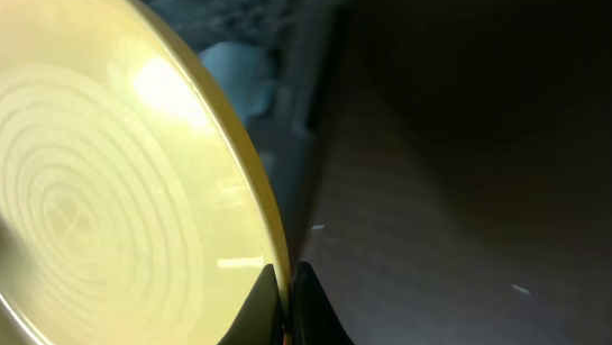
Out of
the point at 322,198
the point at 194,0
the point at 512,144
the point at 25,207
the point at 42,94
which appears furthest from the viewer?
the point at 194,0

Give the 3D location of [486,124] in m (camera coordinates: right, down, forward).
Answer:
(0.141, -0.038, 0.293)

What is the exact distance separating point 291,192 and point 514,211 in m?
0.203

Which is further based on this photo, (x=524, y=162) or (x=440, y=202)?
(x=440, y=202)

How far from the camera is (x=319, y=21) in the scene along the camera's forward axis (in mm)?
377

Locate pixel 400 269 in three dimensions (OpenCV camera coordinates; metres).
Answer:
(0.079, 0.082, 0.317)

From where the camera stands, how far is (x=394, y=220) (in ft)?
1.076

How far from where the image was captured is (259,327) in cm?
6.6

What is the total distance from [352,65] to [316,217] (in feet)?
0.539

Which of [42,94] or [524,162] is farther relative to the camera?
[524,162]

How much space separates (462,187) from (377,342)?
0.148 meters

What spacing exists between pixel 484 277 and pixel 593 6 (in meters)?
0.206

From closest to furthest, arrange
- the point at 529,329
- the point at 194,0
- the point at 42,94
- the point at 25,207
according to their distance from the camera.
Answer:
the point at 42,94 → the point at 25,207 → the point at 529,329 → the point at 194,0

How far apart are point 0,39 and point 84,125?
0.142 feet

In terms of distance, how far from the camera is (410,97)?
33.9 cm

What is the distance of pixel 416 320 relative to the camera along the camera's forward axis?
0.989 ft

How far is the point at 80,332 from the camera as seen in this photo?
0.155 meters

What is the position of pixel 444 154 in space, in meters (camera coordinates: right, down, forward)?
(0.114, -0.015, 0.310)

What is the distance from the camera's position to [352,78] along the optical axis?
0.384 m

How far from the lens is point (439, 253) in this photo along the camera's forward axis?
0.981ft

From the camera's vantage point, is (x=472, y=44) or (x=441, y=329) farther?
(x=472, y=44)

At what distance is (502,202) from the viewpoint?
0.277 metres

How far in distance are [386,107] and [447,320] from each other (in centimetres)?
19.0
